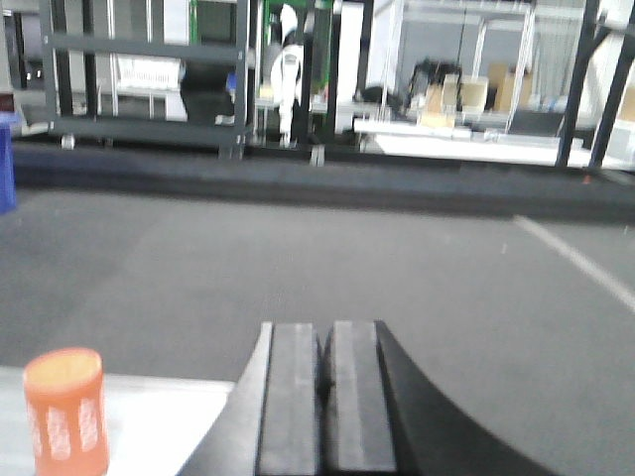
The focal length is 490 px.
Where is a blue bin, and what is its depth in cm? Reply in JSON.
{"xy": [7, 118], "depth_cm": 82.4}
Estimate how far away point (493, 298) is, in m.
0.652
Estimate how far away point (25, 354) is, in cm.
46.7
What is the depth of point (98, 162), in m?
1.014
